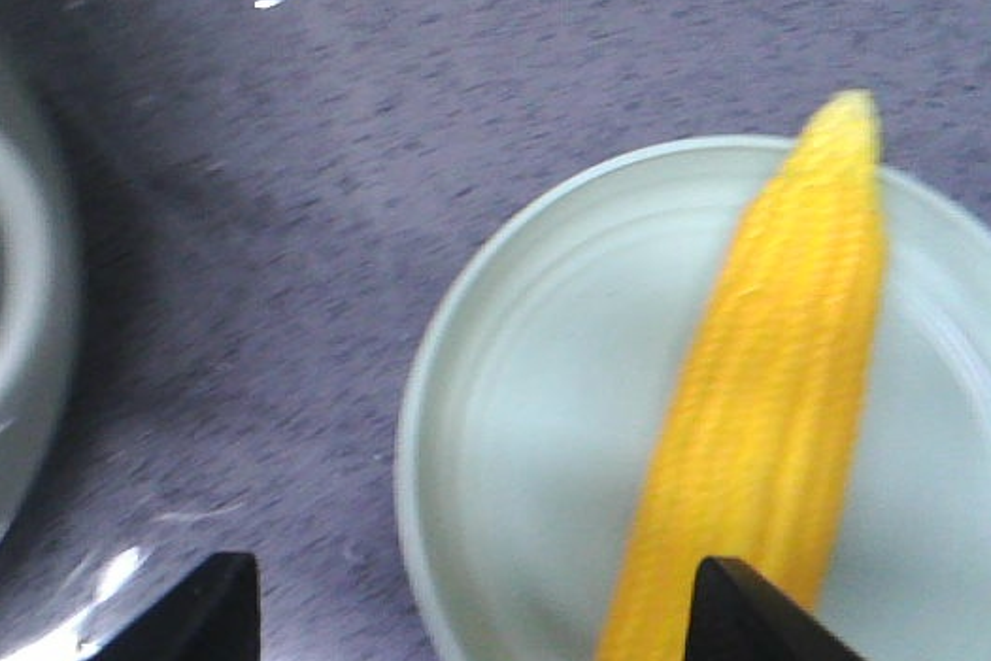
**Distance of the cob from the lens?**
23.0cm

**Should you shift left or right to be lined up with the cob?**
Right

